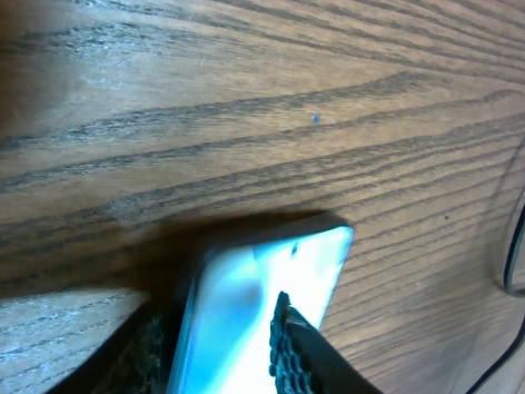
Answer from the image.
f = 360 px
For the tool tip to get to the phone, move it 2 centimetres right, 1 centimetre up and 2 centimetres forward.
